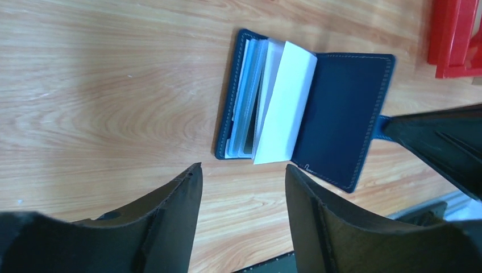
Which side of the fingers is the card holder @ x=344, y=122 on, and how far over? -> 0.079 m right
Along the approach direction, how far must the gripper still advance to reach the card holder @ x=344, y=122? -> 0.052 m
